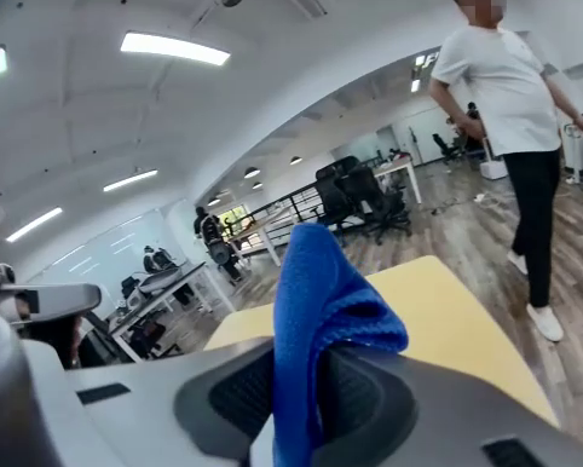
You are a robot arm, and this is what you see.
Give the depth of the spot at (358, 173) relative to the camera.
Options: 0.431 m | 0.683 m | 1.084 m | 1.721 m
1.721 m
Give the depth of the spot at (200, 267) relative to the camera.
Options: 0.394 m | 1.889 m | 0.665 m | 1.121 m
1.889 m
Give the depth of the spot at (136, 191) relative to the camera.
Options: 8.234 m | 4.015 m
4.015 m
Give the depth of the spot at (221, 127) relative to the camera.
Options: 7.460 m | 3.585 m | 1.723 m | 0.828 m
3.585 m
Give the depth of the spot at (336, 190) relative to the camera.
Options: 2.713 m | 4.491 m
2.713 m
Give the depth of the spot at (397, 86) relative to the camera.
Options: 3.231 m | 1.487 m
3.231 m
